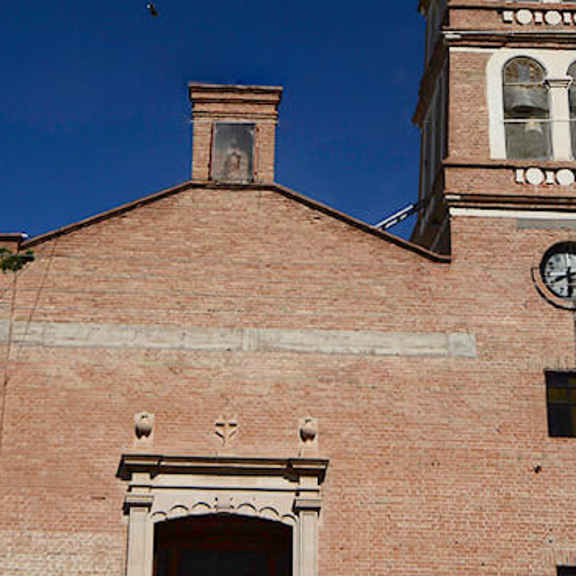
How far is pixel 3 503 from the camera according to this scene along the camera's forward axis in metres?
18.1

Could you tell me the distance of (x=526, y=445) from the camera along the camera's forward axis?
1896cm

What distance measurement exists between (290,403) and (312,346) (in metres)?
1.10

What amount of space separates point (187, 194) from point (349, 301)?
364 centimetres

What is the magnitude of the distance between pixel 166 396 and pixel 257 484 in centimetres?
218

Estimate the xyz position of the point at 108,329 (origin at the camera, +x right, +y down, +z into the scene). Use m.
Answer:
(-3.18, 0.74, 19.27)

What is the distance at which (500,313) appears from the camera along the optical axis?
19.9 meters

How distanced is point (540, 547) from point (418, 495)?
218cm

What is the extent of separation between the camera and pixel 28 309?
19.3 m

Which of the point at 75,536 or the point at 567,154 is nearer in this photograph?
the point at 75,536

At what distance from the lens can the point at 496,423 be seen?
19073mm

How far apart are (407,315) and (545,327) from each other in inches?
98.9

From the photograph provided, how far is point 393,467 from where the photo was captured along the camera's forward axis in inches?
737

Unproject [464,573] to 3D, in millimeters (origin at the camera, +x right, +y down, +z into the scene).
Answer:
(2921, 4739, 18194)

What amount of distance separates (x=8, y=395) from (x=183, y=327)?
3.24 meters

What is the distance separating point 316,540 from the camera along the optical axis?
59.7 feet

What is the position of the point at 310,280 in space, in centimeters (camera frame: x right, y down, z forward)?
(41, -13, 1984)

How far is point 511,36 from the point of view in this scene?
72.2 feet

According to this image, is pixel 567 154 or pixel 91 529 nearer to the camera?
pixel 91 529

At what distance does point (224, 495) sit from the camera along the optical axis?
18.4 metres
